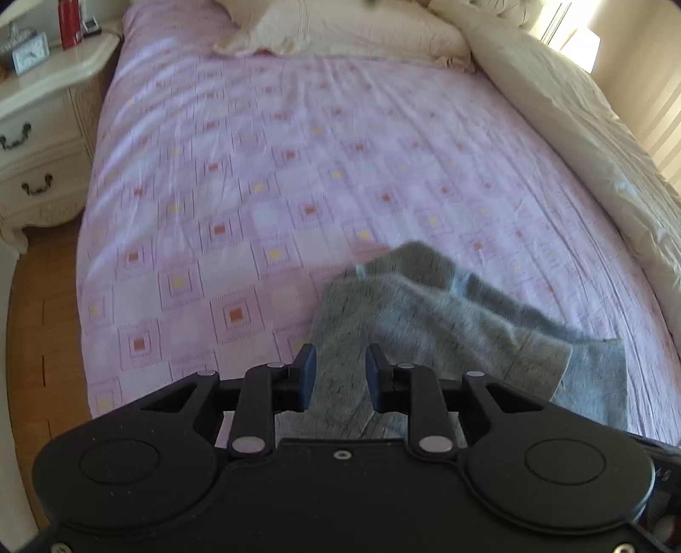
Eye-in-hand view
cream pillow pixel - (349, 31)
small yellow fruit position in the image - No small yellow fruit visible
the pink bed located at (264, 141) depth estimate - 33.2 cm
